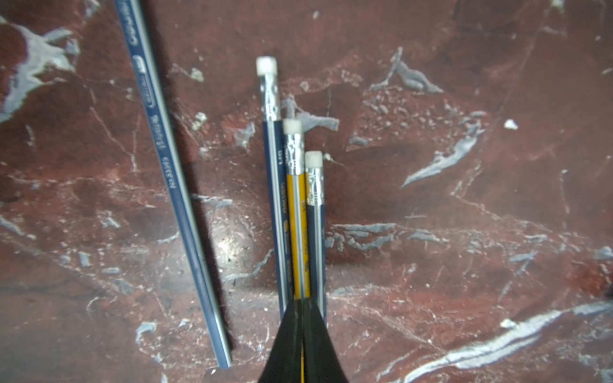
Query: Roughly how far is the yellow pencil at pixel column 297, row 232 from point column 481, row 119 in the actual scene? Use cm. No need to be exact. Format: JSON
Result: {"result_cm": 9}
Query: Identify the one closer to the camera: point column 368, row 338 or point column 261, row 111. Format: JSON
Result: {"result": "point column 261, row 111"}
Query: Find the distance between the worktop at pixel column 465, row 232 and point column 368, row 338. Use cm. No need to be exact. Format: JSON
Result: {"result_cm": 7}
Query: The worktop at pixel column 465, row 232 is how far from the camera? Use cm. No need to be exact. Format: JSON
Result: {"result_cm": 10}
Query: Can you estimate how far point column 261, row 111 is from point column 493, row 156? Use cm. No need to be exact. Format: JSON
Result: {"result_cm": 10}
